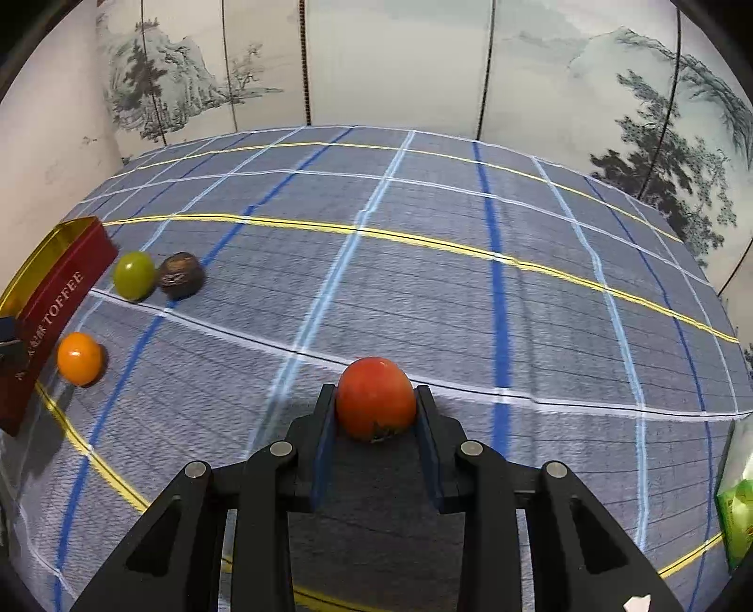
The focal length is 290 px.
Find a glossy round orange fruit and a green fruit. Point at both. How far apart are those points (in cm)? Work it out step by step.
Glossy round orange fruit: pixel (375, 400), depth ≈ 9.9 cm
Green fruit: pixel (134, 277), depth ≈ 15.1 cm
Offset in the image plane ≈ 17.9 cm
Depth offset = 15.1 - 9.9 = 5.2 cm
Total distance = sqrt(offset in the image plane^2 + depth offset^2) = sqrt(17.9^2 + 5.2^2) = 18.6 cm
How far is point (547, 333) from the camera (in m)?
0.152
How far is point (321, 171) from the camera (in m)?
0.287
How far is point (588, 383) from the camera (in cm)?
12.9
